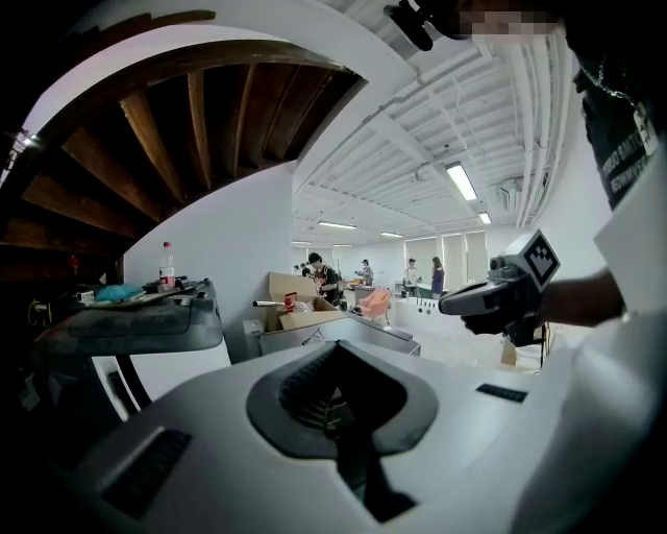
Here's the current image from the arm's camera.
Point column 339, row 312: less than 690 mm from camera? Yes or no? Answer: no
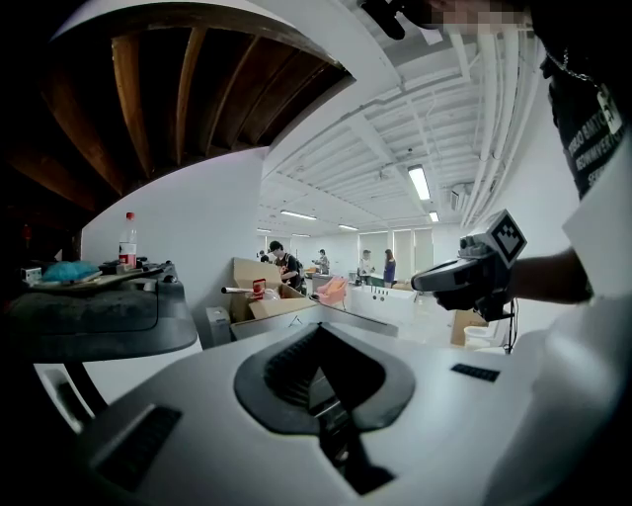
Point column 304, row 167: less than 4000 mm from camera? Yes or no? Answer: yes
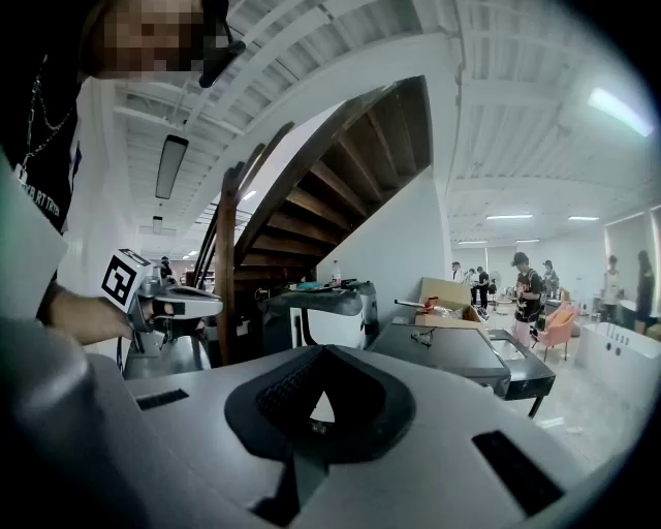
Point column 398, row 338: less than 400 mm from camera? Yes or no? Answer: no
